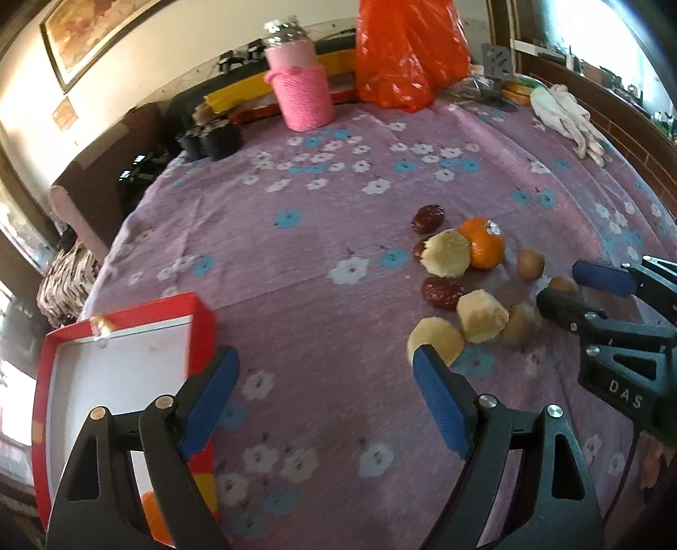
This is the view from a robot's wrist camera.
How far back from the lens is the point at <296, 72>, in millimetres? Somewhere near 269 mm.
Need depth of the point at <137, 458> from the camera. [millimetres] About 111 mm from the camera.
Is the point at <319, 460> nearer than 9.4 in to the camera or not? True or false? True
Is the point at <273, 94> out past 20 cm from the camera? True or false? True
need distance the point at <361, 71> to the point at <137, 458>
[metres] 0.516 m or so.
